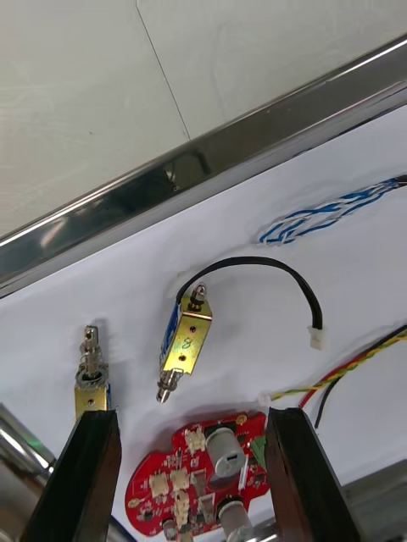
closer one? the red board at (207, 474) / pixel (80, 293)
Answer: Pixel (80, 293).
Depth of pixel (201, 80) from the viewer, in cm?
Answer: The depth is 11.7 centimetres.
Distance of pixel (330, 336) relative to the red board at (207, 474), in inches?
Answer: That's roughly 3.9 inches.
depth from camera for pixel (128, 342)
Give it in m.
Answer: 0.150 metres.
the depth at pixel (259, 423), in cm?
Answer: 17.6 centimetres from the camera.
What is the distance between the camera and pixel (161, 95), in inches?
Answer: About 4.6 inches.
